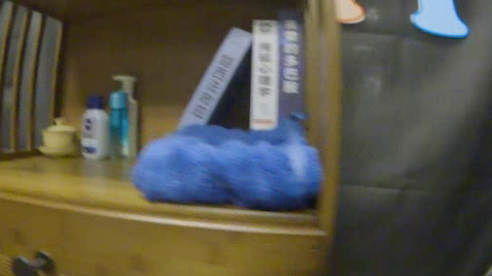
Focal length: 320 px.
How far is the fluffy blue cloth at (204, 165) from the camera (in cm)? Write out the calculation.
Physical span ~ 16.5 cm
Opposite edges: (136, 165), (320, 165)
Span in pixels = 320 - 136 = 184 px
Distance from the camera = focal length * physical span / span in pixels = 320 * 16.5 / 184 = 28.7 cm
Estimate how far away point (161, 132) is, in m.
0.645
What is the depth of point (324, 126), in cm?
25.2
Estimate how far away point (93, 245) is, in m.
0.274
